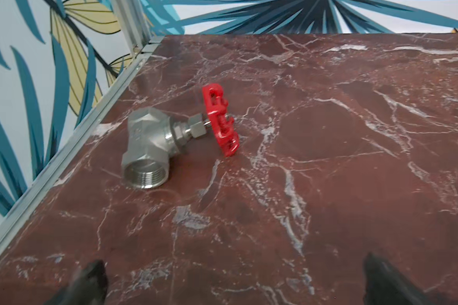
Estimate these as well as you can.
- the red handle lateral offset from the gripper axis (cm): left by 1.8
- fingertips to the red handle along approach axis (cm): 13.9
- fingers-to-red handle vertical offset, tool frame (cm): up by 0.3
